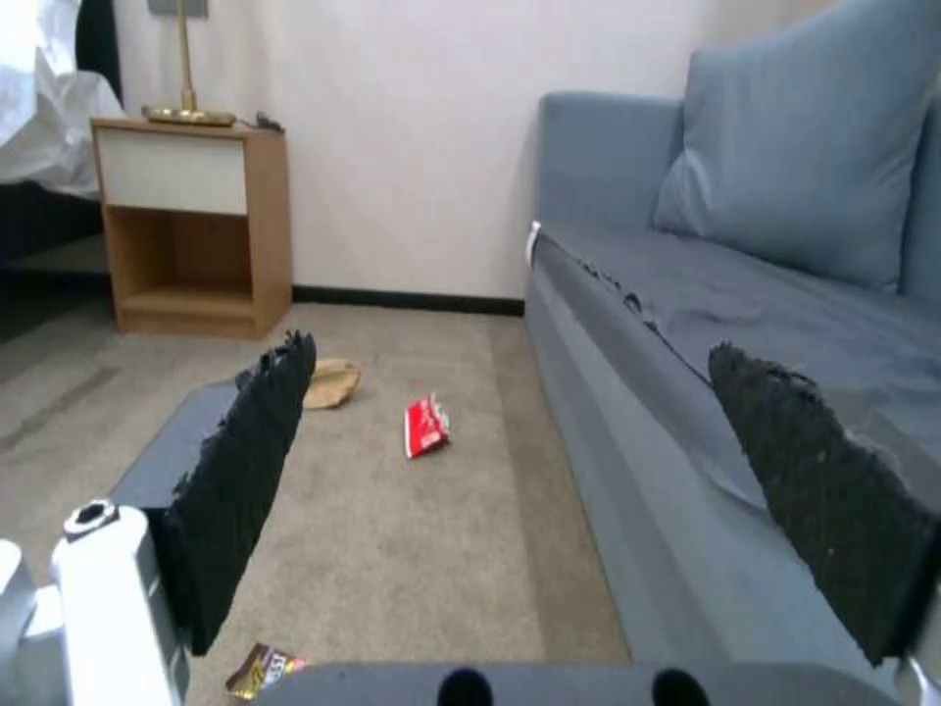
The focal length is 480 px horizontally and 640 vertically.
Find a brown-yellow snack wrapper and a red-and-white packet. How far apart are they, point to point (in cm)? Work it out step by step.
Brown-yellow snack wrapper: pixel (260, 671), depth ≈ 55.1 cm
Red-and-white packet: pixel (425, 427), depth ≈ 101.6 cm
Gap in the image plane ≈ 22.1 cm
Depth gap = 101.6 − 55.1 = 46.5 cm
Straight-line distance = √(gap in the image plane² + depth gap²) = √(22.1² + 46.5²) = 51.5 cm
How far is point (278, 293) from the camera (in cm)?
153.3
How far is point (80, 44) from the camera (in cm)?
137.9
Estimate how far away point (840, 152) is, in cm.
94.6
